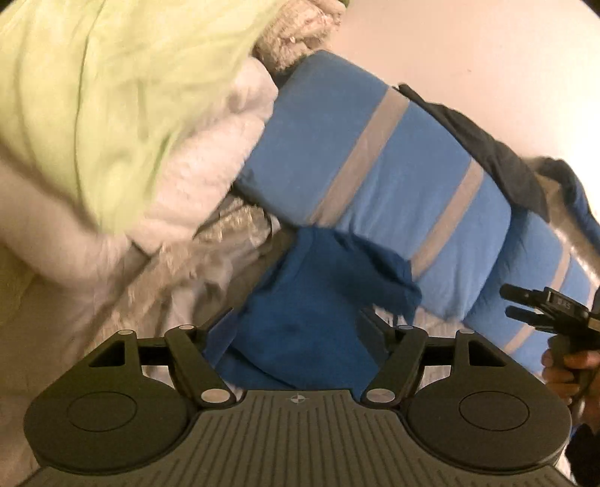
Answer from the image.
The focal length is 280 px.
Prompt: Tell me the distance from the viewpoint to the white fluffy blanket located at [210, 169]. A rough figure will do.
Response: 336 mm

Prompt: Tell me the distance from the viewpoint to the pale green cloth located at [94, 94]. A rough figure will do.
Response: 101 mm

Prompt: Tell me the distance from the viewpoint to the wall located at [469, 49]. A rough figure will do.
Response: 548 mm

